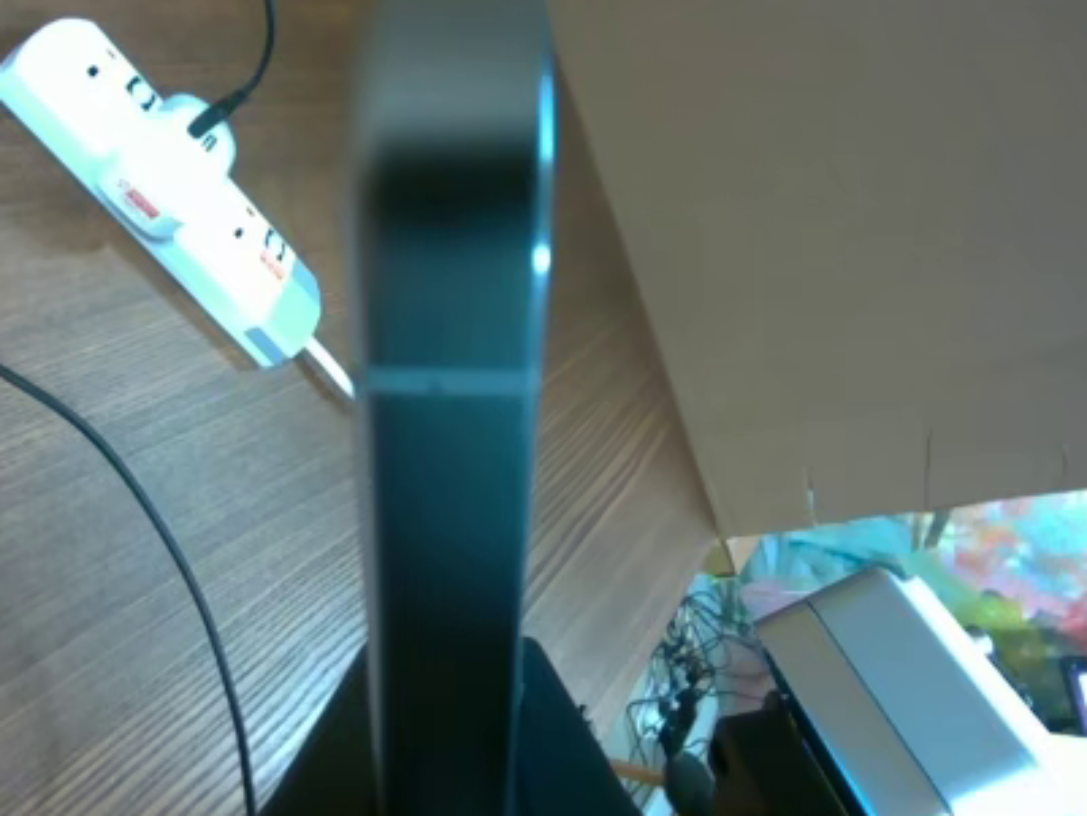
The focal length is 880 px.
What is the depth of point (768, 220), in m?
0.846
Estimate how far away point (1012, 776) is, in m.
0.110
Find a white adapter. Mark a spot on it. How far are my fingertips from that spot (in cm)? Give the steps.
Where the fingertips would meet: at (449, 682), depth ≈ 9.5 cm
White adapter: at (115, 128), depth ≈ 42.8 cm
Forward = object depth - fingertip depth = 42.8 - 9.5 = 33.3 cm
Right of the fingertips ≈ -16.7 cm
Down from the fingertips ≈ -15.2 cm
Distance = √(forward² + right² + down²) = √(33.3² + (-16.7)² + (-15.2)²) = 40.2 cm
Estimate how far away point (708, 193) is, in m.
0.866
